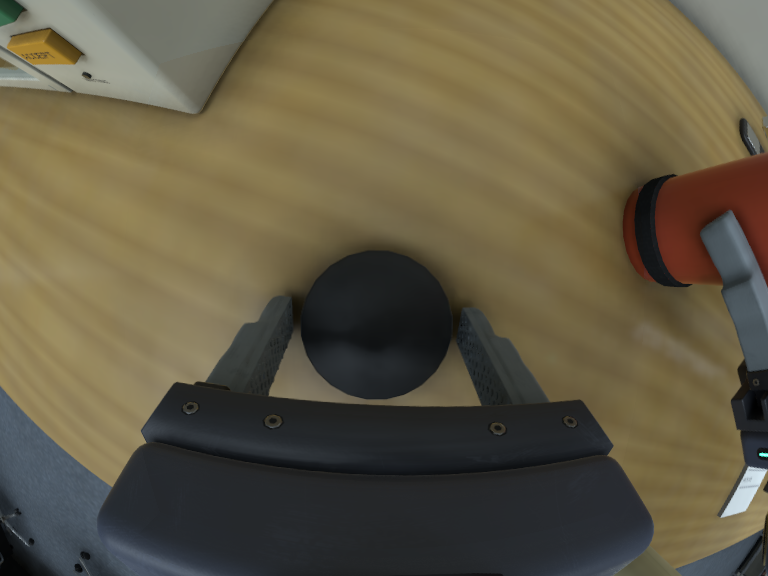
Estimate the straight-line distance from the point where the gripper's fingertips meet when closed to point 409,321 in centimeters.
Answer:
2.1

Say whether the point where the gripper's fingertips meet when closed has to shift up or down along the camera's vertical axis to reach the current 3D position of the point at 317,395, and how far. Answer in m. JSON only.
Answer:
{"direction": "down", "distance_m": 0.041}

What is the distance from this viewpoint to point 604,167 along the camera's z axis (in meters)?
0.171

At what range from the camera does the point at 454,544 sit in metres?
0.042

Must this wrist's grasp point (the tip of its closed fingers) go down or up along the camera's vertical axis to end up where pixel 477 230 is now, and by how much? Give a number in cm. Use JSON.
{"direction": "up", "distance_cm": 4.6}

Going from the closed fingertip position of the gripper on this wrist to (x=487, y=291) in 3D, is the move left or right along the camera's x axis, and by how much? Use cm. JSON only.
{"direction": "right", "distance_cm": 5.8}

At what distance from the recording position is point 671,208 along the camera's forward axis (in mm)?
130

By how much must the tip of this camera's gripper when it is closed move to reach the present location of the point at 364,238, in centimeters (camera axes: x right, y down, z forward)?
(-0.6, -4.1, 0.2)

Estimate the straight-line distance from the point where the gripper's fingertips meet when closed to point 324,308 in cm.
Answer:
3.0

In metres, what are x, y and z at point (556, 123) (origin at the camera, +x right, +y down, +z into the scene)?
(0.106, -0.101, 0.168)

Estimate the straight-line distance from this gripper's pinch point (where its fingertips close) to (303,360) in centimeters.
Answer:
4.4

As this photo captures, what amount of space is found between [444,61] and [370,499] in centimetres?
20.8

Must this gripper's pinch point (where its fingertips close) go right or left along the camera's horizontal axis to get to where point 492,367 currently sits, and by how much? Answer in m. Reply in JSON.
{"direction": "right", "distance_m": 0.044}

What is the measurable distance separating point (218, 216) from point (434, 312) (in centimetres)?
12.2

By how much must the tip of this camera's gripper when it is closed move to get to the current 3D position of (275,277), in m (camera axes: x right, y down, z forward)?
(-0.052, -0.021, 0.000)

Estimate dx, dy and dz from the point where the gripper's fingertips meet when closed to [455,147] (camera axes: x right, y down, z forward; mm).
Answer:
(42, -92, 2)

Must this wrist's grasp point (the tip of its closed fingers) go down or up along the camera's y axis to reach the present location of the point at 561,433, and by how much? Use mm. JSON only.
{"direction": "down", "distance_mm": 19}

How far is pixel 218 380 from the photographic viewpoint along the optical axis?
3.64 inches

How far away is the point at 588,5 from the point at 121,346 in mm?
428

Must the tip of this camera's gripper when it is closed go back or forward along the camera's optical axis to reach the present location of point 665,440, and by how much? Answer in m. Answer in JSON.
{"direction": "forward", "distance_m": 0.024}
